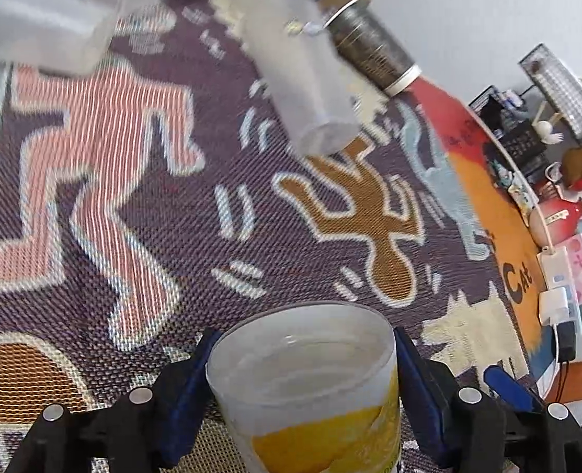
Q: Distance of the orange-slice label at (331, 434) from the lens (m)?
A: 0.074
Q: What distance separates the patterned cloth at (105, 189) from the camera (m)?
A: 0.169
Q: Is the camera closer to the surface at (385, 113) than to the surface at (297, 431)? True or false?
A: False.
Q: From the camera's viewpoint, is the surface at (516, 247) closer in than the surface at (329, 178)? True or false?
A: False.
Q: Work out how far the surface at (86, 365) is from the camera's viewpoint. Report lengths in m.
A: 0.124
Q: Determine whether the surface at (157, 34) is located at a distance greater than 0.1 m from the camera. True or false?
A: True.
